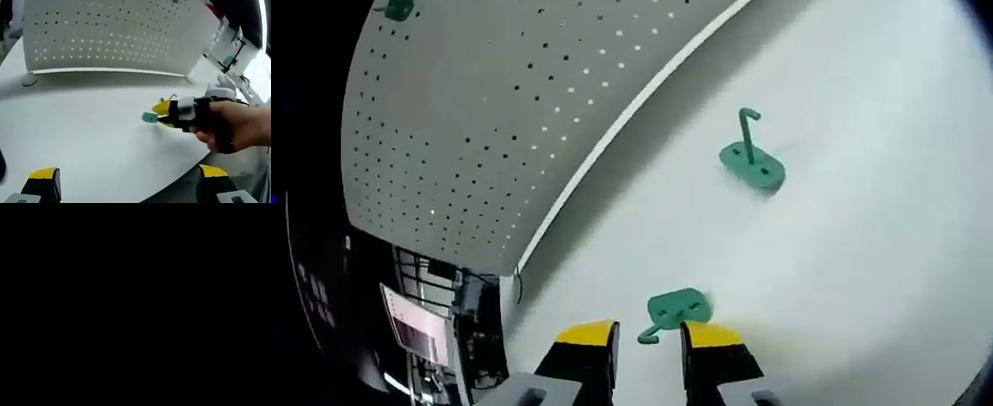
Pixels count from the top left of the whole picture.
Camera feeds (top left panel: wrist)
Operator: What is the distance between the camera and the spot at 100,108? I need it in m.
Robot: 0.291 meters from the camera.
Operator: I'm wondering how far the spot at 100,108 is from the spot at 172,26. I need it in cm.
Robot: Around 35.7 centimeters, point to point.
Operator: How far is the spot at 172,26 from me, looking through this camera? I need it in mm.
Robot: About 370 millimeters from the camera.
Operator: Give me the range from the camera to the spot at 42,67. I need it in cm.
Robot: 28.1 centimeters or so.
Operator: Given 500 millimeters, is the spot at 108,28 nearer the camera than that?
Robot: yes
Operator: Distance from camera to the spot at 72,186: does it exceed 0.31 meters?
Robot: no
